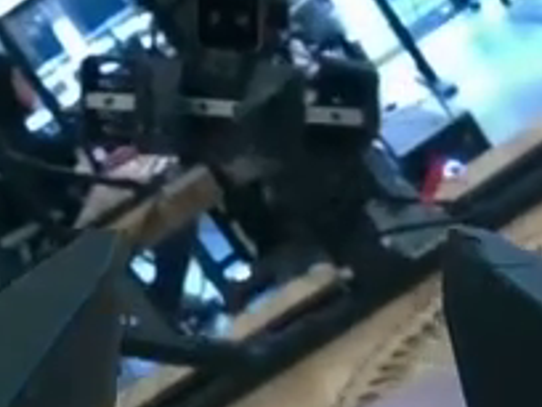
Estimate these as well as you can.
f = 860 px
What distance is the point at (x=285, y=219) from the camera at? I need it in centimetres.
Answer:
about 76.0 cm
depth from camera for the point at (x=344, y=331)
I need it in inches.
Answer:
about 30.8 in
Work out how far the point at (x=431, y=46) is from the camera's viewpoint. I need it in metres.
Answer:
about 4.365 m
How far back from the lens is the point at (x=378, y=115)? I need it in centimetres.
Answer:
about 52.8 cm
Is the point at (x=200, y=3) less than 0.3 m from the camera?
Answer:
no
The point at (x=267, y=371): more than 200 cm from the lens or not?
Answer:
no
